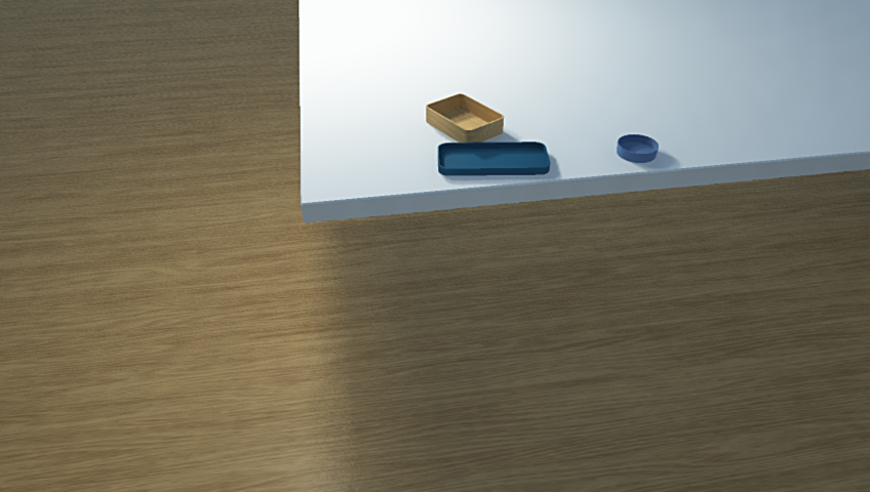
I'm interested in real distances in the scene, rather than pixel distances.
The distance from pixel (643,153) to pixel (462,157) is 24.3 cm.
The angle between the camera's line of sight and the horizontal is 38°.
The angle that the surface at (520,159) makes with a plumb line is 90°.
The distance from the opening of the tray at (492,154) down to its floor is 0.9 cm.
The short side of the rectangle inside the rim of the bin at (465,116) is 6.7 cm.
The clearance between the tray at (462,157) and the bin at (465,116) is 0.8 cm.
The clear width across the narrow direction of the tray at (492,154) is 6.4 cm.
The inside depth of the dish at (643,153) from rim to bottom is 1.1 cm.
